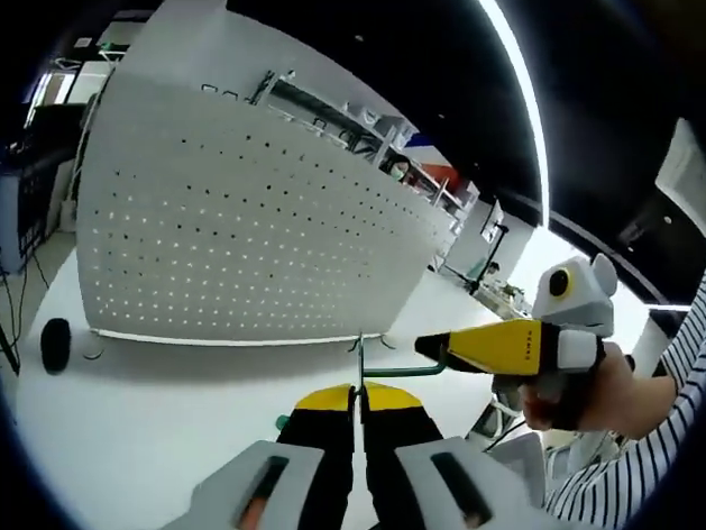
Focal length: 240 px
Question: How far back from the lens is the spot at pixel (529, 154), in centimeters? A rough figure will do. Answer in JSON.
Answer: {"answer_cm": 251}

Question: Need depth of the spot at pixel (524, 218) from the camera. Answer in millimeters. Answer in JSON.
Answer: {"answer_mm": 4536}

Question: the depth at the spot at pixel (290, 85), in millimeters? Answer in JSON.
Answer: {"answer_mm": 1728}

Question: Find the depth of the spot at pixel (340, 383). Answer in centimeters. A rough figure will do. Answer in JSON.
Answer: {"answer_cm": 42}

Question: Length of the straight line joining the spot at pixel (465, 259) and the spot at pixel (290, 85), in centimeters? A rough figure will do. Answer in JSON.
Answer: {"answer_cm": 460}

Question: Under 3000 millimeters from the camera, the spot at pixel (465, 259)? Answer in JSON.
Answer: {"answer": false}

